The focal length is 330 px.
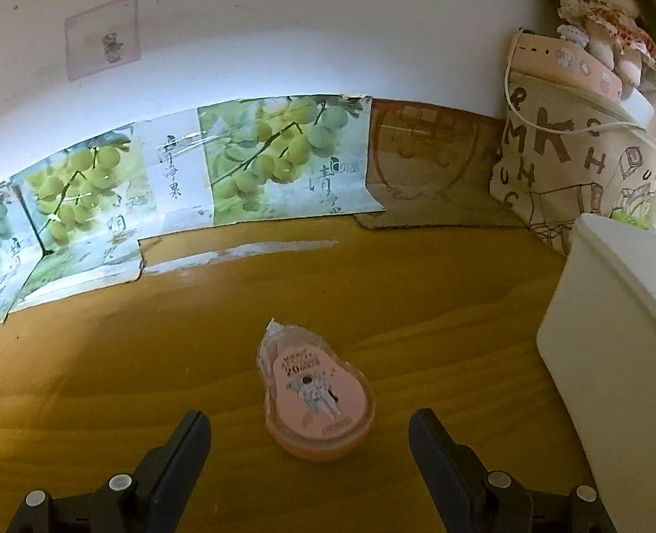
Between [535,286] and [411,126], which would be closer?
[535,286]

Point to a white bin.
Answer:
(625, 334)

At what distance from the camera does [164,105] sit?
239 millimetres

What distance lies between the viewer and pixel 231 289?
0.693 feet

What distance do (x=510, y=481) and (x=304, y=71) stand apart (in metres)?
0.310

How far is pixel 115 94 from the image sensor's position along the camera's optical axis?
0.710 ft

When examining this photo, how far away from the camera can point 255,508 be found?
3.99 inches

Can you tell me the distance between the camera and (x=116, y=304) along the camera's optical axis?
197 mm

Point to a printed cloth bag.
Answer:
(572,165)

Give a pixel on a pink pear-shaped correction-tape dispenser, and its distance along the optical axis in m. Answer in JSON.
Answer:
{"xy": [314, 403], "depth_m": 0.125}

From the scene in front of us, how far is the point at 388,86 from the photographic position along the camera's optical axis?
28.0cm

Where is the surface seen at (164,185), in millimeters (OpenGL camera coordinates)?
(-155, 84, -282)

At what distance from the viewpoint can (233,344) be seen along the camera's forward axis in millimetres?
173

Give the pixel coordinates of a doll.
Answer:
(608, 34)

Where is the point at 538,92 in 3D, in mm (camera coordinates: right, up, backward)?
(205, 184, -241)

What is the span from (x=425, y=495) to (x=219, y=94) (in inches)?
12.48

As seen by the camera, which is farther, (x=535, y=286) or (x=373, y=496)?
(x=535, y=286)

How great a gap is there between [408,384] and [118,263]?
0.795 ft

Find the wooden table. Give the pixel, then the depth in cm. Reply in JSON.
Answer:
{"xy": [94, 403], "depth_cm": 13.3}

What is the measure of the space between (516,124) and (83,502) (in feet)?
1.355

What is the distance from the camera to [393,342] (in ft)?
0.581

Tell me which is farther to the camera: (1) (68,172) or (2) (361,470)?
(1) (68,172)
